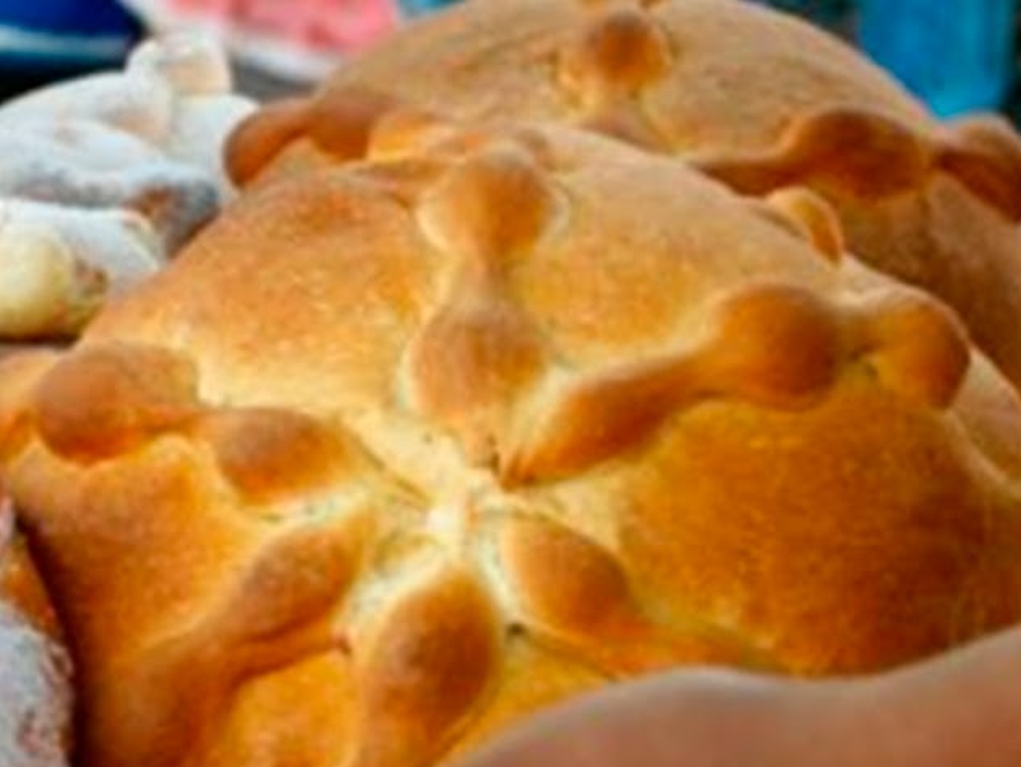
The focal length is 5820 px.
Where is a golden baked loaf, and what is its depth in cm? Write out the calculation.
Position in the image: (472, 508)
Endpoints: (83, 664), (945, 312)
Size in the image = sqrt((945 - 83)^2 + (664 - 312)^2) = 931 px
Real size ≈ 19.7 cm
Depth = focal length * real size / size in the image = 5820 * 19.7 / 931 = 123.2 cm
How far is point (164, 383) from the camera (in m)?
1.260
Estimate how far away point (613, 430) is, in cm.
121.1
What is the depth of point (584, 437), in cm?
121.0
